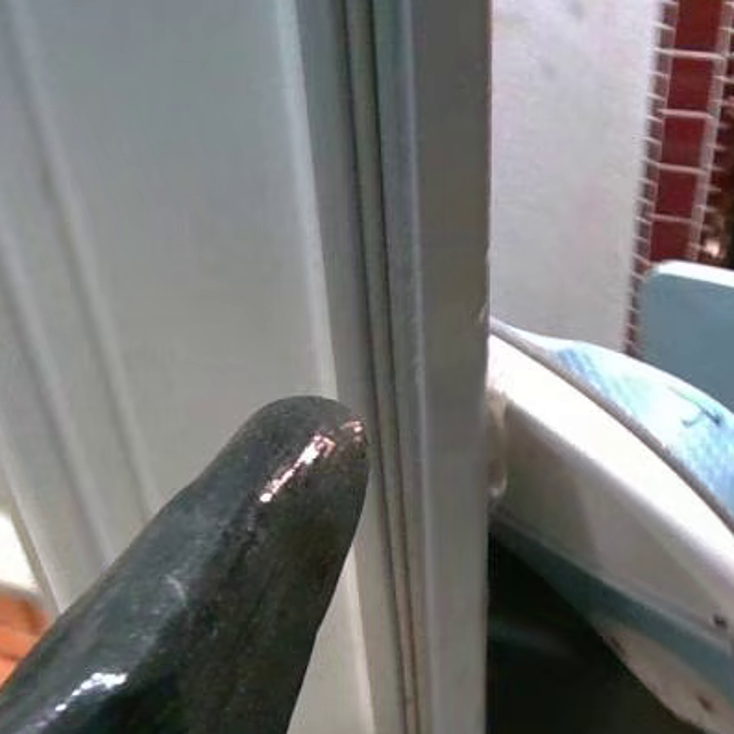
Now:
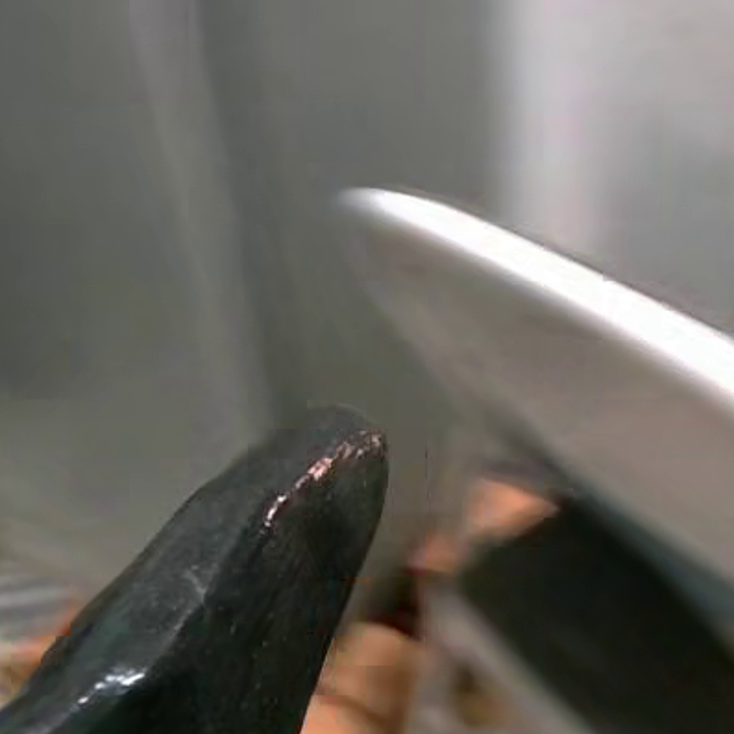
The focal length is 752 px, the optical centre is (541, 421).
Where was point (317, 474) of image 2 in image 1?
on the gripper
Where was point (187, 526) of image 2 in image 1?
on the gripper
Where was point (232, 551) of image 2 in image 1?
on the gripper
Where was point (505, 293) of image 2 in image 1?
hidden
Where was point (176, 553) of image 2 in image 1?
on the gripper
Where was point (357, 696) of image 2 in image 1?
hidden
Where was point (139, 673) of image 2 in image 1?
on the gripper
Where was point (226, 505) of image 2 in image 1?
on the gripper
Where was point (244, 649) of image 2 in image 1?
on the gripper
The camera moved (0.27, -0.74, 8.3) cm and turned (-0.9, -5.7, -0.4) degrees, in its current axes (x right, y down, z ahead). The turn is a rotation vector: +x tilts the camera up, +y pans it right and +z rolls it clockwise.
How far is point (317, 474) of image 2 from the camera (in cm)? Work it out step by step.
Match in image 1: it moves with the camera, so can't triangulate
Depth ≈ 8.0 cm
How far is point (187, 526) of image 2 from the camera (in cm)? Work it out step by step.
Match in image 1: it moves with the camera, so can't triangulate
Depth ≈ 6.8 cm
